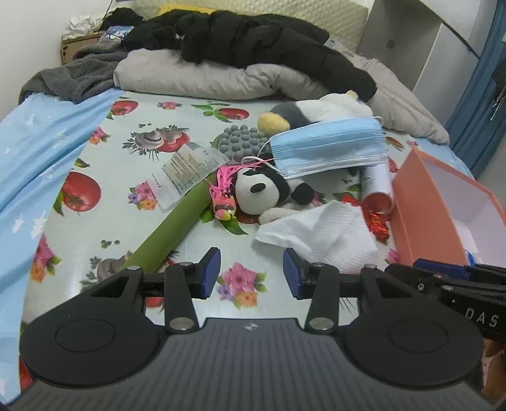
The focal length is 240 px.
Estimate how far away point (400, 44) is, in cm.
149.5
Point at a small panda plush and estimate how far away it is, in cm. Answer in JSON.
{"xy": [262, 189], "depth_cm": 29.0}
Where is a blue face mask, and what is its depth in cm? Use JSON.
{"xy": [329, 146], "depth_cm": 32.5}
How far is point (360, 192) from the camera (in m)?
0.42
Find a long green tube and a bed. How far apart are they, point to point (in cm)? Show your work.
Long green tube: pixel (177, 224), depth ≈ 27.0 cm
Bed: pixel (104, 151), depth ≈ 34.4 cm
Offset across the image ≈ 19.8 cm
Depth offset = 34.4 - 27.0 = 7.4 cm
Straight-line distance = √(offset across the image² + depth offset²) = √(19.8² + 7.4²) = 21.1 cm
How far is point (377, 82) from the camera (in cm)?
85.6
